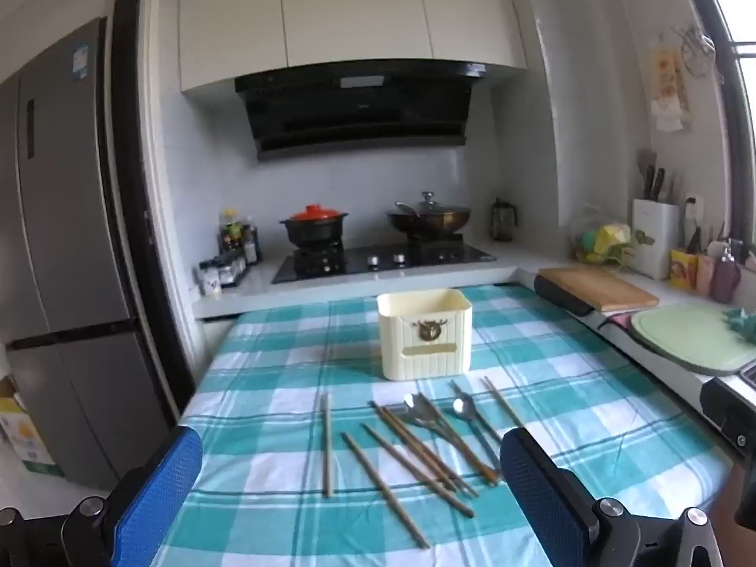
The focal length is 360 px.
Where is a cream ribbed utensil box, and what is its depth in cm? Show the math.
Position in the image: (424, 325)
Opposite edges: (380, 338), (471, 330)
Size in pixels = √((471 − 380)² + (338 − 330)²) = 91 px
Actual size ≈ 16.0 cm
Depth = focal length × actual size ÷ size in pixels = 360 × 16.0 ÷ 91 = 63.3 cm
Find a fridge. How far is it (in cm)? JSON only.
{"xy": [58, 278], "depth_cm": 90.9}
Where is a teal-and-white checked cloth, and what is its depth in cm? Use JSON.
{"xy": [260, 560], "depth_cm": 31.8}
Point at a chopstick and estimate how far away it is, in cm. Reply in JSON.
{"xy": [420, 476], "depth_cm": 42.0}
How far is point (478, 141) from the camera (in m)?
1.418
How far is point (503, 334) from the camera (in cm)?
76.1
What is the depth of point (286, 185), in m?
1.466
